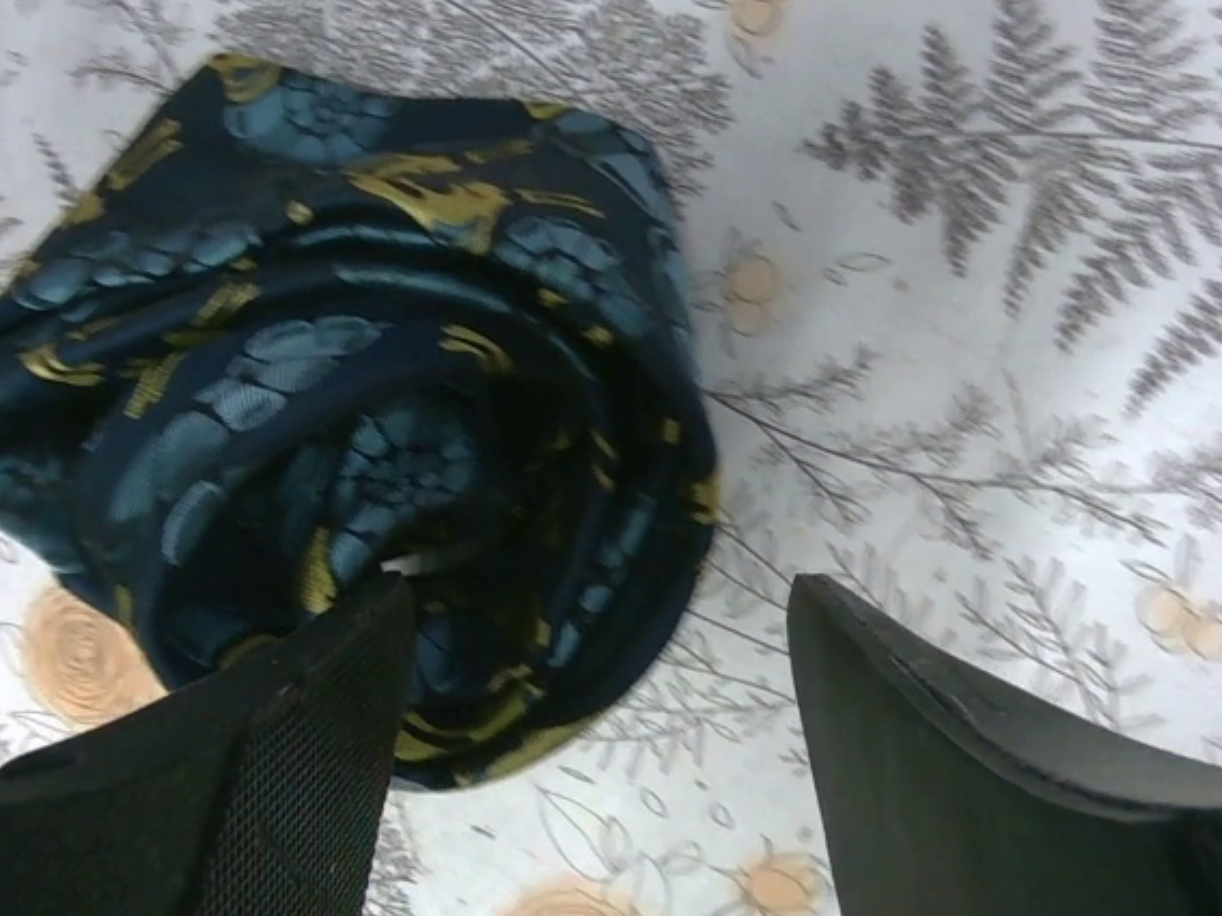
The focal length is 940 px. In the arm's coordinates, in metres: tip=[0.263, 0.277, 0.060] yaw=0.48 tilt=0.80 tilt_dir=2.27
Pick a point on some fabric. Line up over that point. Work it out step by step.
Fabric: at (328, 365)
Spot straight below the gripper: (615, 585)
Error right in the picture ≈ -0.039 m
Error up in the picture ≈ 0.037 m
Picture right, in the arm's axes = (cos(yaw), sin(yaw)) = (cos(0.48), sin(0.48)) = (0.887, 0.462)
Picture up, in the arm's axes = (-sin(yaw), cos(yaw)) = (-0.462, 0.887)
Move = error right × picture right + error up × picture up = -0.039 × (0.887, 0.462) + 0.037 × (-0.462, 0.887) = (-0.052, 0.015) m
Goal = tip + move = (0.263, 0.277) + (-0.052, 0.015) = (0.211, 0.292) m
Distance to move = √((-0.052)² + 0.015²) = 0.054 m
Already lined up (within 0.02 m)? 0.054 ≥ 0.02, so no
